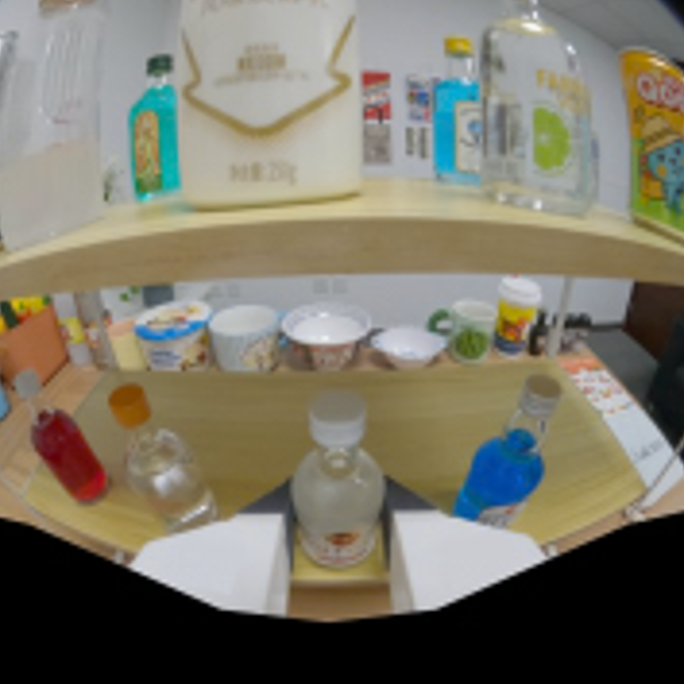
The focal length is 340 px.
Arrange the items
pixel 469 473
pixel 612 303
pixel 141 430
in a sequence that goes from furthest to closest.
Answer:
pixel 612 303, pixel 469 473, pixel 141 430

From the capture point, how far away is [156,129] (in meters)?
0.143

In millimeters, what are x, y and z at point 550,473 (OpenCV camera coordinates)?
(146, 94, 190)

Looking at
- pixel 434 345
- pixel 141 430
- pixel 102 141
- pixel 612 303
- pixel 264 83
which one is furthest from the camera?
pixel 612 303

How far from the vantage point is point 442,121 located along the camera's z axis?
0.506 ft

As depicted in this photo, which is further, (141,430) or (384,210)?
(141,430)

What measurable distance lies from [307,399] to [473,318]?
1.277 feet

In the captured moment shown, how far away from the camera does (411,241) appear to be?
0.194ft

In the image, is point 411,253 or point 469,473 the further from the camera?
point 469,473

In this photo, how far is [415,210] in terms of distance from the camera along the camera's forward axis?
0.208 feet

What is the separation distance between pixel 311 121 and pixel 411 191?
1.93 inches

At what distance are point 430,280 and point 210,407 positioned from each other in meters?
1.885

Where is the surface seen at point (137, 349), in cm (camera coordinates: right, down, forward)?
(-37.2, 2.0, 53.5)

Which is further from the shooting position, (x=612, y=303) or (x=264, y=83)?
(x=612, y=303)

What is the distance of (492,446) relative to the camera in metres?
0.148

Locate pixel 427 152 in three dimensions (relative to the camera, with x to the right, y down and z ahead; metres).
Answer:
(0.477, -1.027, 1.600)

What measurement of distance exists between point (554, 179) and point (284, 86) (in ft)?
0.240

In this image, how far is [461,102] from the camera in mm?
138

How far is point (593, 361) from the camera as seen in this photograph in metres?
0.572

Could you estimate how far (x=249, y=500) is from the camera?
0.615 ft

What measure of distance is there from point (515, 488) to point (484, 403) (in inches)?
5.39

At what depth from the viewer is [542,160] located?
69 mm
